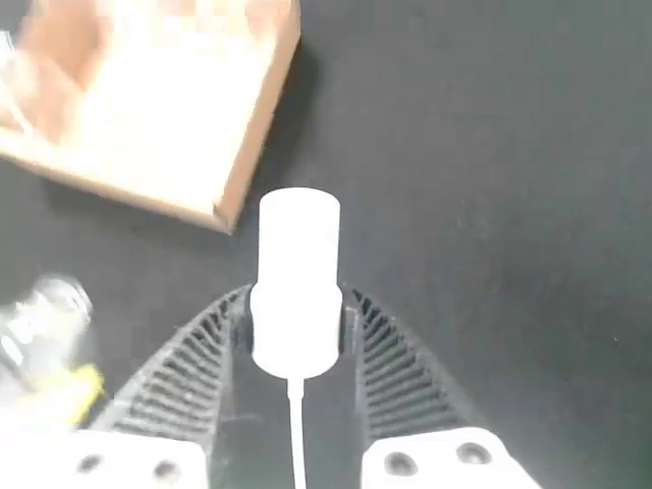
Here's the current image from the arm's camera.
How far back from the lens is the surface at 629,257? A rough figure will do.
About 30 centimeters
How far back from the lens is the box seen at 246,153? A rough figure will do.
About 30 centimeters
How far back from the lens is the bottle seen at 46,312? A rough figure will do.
About 20 centimeters
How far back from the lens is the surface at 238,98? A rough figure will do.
About 34 centimeters
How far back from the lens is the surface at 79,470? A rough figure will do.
About 7 centimeters
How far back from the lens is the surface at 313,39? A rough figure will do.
About 34 centimeters
